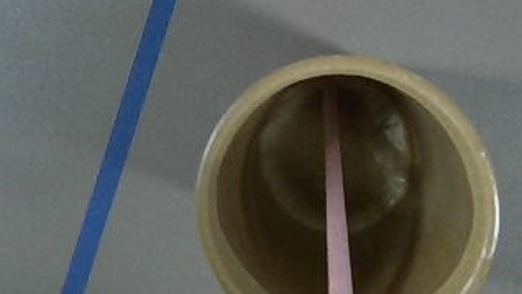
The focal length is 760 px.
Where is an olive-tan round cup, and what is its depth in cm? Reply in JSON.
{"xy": [419, 176], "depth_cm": 30.3}
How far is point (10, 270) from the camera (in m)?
0.347
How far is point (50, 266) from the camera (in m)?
0.345
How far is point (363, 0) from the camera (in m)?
0.332
